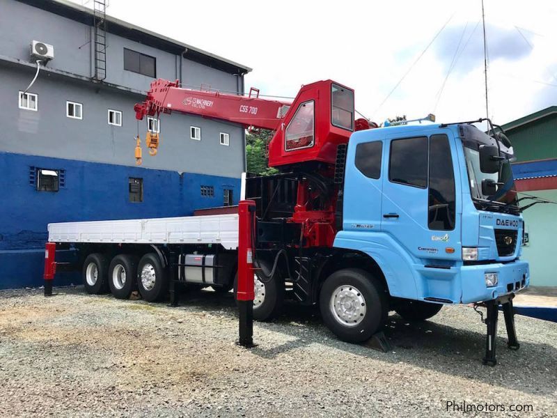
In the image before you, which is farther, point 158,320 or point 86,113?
point 86,113

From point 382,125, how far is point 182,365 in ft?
13.5

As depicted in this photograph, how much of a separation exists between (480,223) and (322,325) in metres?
3.16

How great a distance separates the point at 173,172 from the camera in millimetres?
16594

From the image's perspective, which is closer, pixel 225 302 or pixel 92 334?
pixel 92 334

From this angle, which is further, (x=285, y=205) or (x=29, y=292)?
(x=29, y=292)

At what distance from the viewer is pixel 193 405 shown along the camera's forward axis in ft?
13.0

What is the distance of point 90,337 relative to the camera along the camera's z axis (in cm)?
630

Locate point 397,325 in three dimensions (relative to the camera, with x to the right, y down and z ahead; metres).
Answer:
(1.96, 1.93, 7.27)

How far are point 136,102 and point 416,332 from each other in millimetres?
15349

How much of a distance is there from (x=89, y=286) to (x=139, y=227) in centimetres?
289

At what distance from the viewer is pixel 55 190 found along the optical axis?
13.1 m

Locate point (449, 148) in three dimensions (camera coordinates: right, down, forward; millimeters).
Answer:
(2035, -725, 5234)

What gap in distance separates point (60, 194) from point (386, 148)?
428 inches

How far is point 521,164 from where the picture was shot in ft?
37.3

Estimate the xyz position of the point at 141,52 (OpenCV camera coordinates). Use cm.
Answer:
(-577, -660, 1855)

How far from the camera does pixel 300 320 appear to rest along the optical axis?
7.43 metres

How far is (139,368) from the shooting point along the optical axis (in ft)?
16.3

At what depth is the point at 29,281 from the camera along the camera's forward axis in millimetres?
11844

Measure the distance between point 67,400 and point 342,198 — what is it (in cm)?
410

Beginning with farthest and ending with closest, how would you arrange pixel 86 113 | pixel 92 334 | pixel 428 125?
1. pixel 86 113
2. pixel 92 334
3. pixel 428 125

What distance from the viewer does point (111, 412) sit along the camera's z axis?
3.80 m

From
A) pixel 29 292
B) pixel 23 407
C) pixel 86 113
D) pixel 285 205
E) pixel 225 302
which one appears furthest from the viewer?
pixel 86 113
